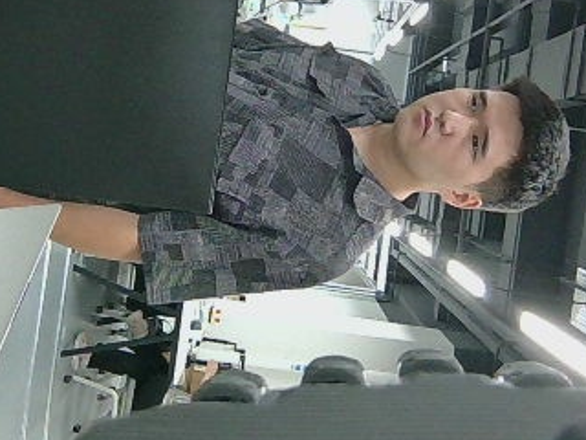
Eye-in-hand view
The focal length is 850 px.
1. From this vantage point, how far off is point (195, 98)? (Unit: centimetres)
About 75.4 cm
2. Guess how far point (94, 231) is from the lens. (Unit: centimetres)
About 109.3 cm
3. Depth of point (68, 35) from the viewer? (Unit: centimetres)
About 74.9 cm
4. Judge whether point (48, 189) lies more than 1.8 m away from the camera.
Nope
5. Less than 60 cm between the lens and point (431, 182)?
Nope
